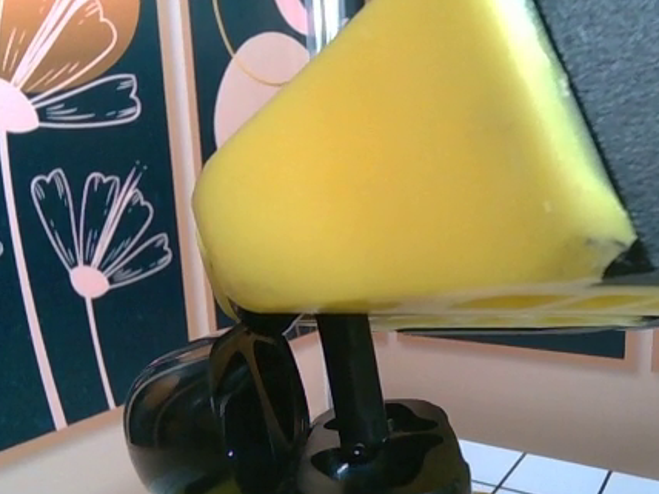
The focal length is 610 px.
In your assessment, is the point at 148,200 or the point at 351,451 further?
the point at 148,200

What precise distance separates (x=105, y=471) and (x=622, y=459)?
0.600 meters

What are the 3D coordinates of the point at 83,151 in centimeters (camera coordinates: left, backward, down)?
(23.4, -61.3, -9.0)

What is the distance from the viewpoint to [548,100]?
0.048 metres

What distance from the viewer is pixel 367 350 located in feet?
0.245

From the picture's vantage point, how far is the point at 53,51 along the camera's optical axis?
1.932 ft

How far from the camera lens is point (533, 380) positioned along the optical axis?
0.771 meters

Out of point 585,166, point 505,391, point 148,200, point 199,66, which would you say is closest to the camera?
point 585,166

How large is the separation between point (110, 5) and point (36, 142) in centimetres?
16.2

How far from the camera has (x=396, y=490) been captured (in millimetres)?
62

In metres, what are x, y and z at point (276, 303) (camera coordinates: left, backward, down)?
(0.005, -0.061, 0.006)

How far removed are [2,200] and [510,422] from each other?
64.1 cm

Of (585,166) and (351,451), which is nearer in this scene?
(585,166)

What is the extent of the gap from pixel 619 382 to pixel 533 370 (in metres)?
0.109

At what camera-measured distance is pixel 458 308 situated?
0.210ft

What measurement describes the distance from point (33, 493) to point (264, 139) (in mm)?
621

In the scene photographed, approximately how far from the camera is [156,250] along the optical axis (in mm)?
680

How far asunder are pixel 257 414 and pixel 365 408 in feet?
0.049

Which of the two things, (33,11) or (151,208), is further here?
(151,208)

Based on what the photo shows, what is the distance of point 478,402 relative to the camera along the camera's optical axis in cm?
82.0

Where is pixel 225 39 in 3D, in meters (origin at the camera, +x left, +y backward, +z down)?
(0.121, -0.757, -0.245)

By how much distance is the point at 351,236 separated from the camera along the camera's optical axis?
5.6 centimetres

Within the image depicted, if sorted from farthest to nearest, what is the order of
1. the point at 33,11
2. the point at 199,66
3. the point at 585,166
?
the point at 199,66 > the point at 33,11 > the point at 585,166
